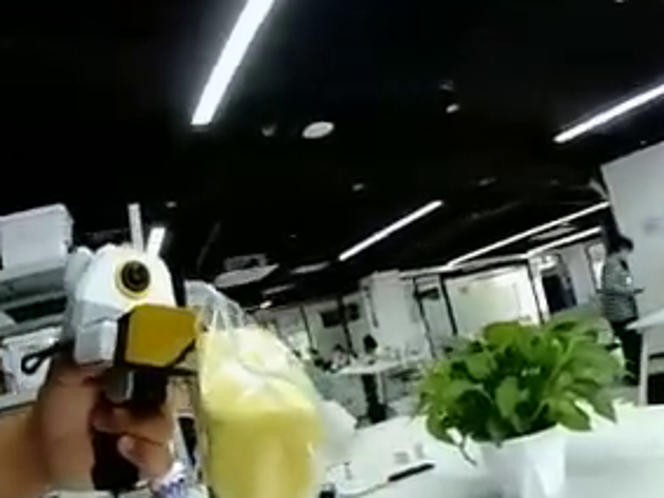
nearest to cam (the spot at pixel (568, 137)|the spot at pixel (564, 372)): the spot at pixel (564, 372)
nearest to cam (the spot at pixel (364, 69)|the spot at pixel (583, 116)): the spot at pixel (364, 69)
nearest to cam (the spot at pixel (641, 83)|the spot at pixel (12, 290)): the spot at pixel (12, 290)
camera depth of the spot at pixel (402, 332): 19.0 feet
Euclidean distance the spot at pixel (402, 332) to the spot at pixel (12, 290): 14.8 feet
